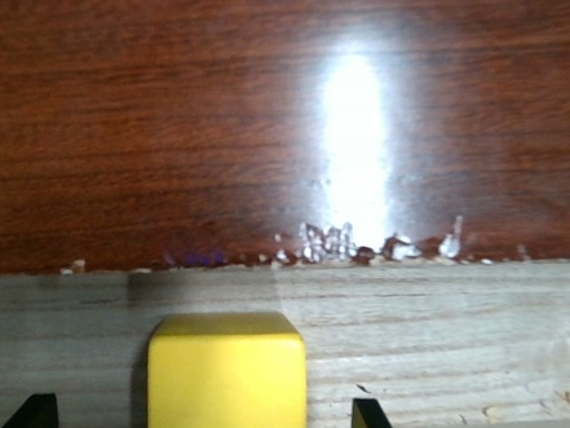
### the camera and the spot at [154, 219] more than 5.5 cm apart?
yep

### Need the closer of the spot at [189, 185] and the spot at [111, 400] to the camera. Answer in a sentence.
The spot at [189, 185] and the spot at [111, 400] differ in depth, and the closer of them is the spot at [189, 185].

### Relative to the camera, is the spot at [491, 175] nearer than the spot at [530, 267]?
yep

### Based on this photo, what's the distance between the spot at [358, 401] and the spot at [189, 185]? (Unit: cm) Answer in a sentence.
The direct distance between the spot at [358, 401] and the spot at [189, 185] works out to 7.8 cm.

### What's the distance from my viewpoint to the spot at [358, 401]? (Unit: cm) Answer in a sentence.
Relative to the camera, the spot at [358, 401] sits at a depth of 14.3 cm.

